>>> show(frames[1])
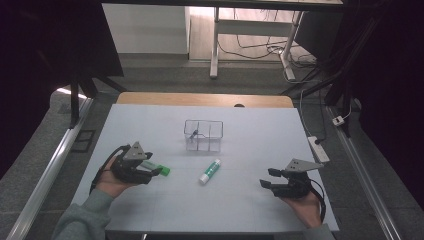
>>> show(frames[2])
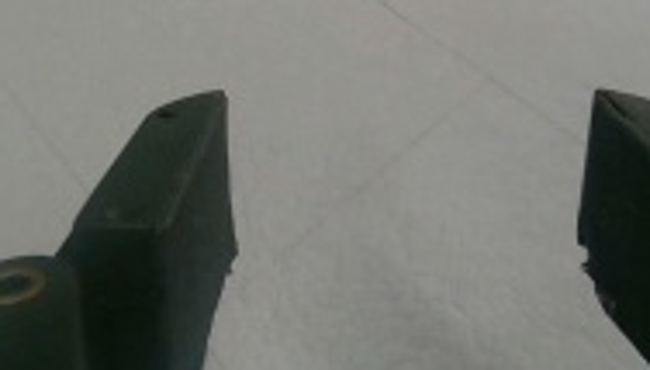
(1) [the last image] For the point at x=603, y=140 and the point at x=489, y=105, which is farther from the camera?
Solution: The point at x=489, y=105
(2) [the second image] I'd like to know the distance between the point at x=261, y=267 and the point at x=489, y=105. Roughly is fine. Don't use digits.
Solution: Sixty-seven millimetres
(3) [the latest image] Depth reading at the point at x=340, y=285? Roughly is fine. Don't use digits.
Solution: One hundred sixty-four millimetres
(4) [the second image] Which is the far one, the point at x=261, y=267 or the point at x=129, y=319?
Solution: The point at x=261, y=267
